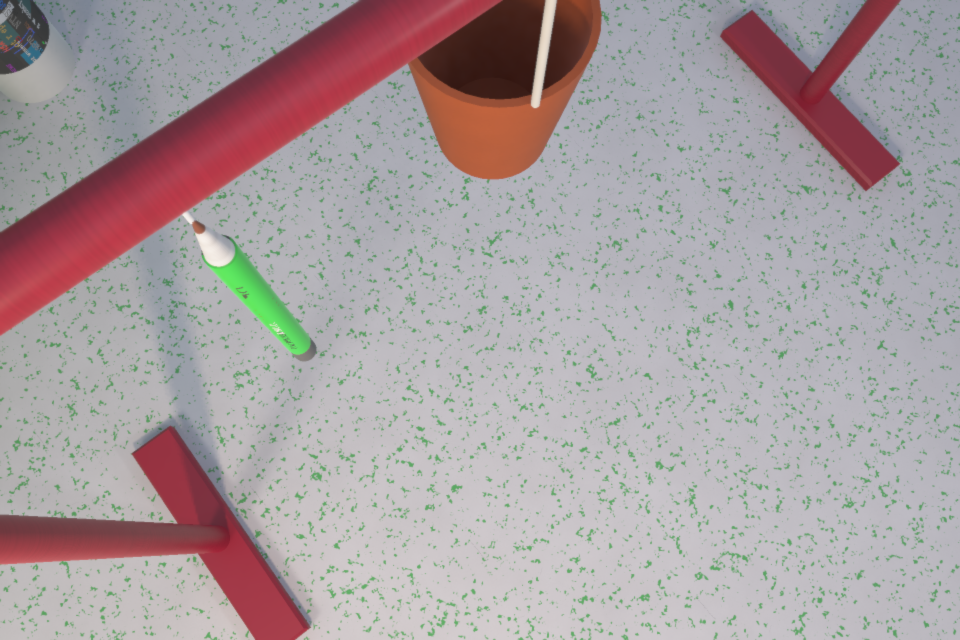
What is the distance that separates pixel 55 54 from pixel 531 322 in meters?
0.391

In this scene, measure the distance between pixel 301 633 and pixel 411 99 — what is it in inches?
14.94

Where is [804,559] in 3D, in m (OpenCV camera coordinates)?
(0.212, 0.156, 0.551)

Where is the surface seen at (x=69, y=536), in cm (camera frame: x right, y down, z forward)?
(-15.6, 8.2, 32.1)

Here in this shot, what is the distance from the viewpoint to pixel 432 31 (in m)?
0.184

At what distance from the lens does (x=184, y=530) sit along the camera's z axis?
0.455 metres

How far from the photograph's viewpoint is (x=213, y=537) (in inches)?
19.79

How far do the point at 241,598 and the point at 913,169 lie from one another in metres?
0.556

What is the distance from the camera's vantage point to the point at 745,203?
61.3 centimetres

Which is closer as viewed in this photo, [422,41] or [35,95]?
[422,41]

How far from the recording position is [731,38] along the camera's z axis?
2.083ft

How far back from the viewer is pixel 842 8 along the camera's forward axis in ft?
2.148

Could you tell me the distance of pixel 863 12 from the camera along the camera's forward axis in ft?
1.713

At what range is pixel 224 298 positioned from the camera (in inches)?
23.21

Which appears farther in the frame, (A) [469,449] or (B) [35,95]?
(B) [35,95]

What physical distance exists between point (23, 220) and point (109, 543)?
9.11 inches
